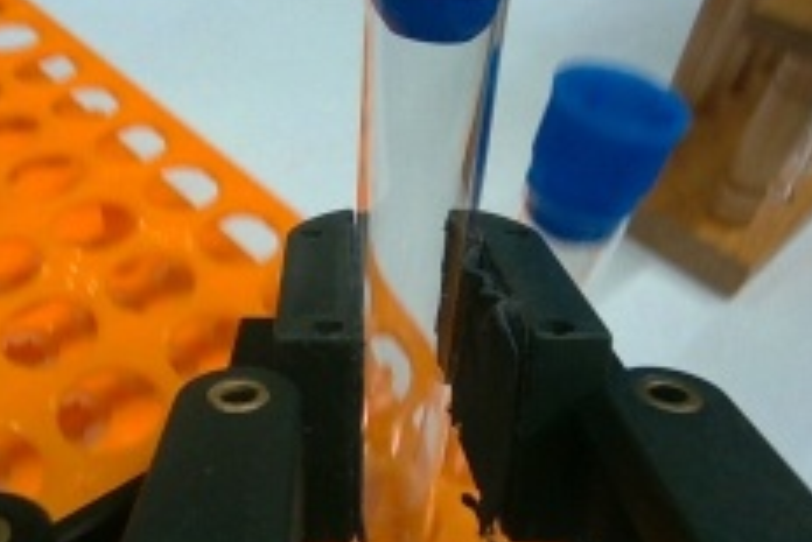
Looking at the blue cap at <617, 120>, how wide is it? That'd be about 1.5 cm.
